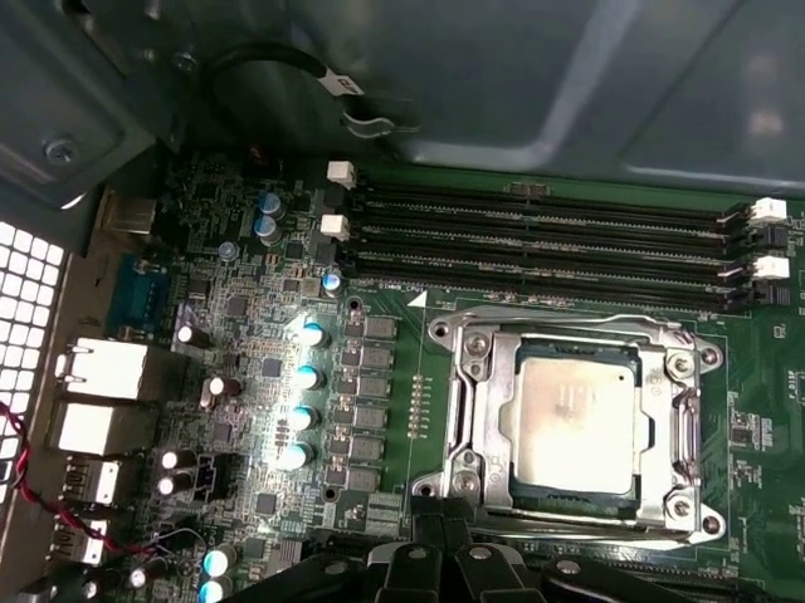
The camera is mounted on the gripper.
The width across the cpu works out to 4.4 cm.
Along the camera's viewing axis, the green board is 18.0 cm out.
